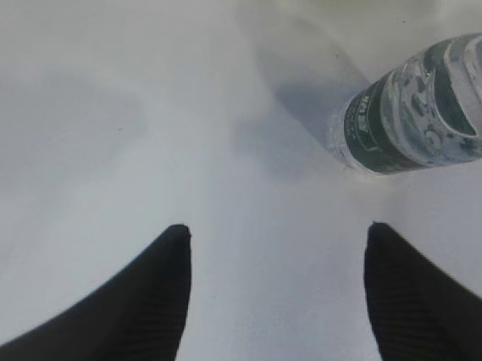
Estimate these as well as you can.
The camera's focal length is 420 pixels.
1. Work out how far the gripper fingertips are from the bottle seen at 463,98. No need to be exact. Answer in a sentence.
Measured at the fingertips, my distance to the bottle seen at 463,98 is 0.10 meters.
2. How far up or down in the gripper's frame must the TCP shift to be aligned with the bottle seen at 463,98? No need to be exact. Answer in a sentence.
The TCP, moving up or down in the gripper's own frame to center on the bottle seen at 463,98, needs to go 0.03 meters up.
